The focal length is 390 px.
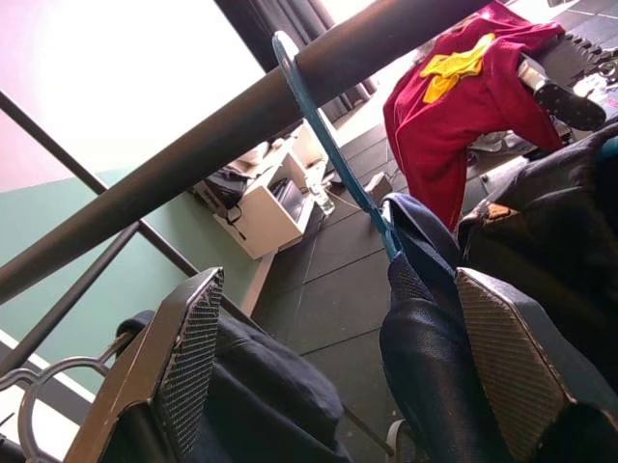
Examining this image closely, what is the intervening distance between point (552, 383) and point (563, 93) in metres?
1.031

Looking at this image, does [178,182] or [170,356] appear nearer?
[170,356]

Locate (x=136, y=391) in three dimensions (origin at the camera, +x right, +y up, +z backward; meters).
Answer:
(-0.030, -0.029, -0.067)

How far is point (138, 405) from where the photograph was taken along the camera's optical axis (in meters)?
0.065

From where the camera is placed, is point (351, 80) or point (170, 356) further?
point (351, 80)

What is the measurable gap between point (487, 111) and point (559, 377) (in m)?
1.133

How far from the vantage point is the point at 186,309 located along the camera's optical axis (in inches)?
3.33

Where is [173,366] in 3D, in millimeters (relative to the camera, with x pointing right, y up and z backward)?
(-26, -27, -73)

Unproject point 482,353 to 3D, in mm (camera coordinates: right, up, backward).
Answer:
(42, -31, -93)

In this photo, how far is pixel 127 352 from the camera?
0.076 meters

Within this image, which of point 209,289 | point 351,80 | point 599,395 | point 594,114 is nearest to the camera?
point 599,395

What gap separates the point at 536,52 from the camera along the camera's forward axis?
1.122 meters

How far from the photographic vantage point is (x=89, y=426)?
2.61 inches

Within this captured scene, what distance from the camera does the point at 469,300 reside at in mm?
101

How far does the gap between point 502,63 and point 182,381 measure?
121.0 cm

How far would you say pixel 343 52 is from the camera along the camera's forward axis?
12.9cm

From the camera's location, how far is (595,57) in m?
0.981

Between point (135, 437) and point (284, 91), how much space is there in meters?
0.115

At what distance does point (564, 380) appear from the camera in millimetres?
67

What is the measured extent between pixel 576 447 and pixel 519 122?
110.4 centimetres

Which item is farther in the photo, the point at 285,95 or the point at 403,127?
the point at 403,127

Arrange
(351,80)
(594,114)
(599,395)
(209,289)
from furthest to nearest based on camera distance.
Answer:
(594,114) → (351,80) → (209,289) → (599,395)

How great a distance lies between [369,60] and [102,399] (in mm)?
119
